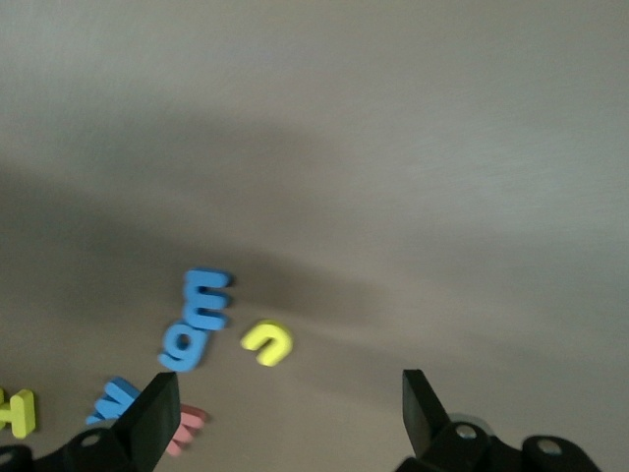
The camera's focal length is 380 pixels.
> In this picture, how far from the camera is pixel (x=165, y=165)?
21.8 cm
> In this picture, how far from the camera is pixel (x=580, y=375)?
23.4 cm
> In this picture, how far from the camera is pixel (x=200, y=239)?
22.6 cm
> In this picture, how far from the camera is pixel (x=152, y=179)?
22.0 cm
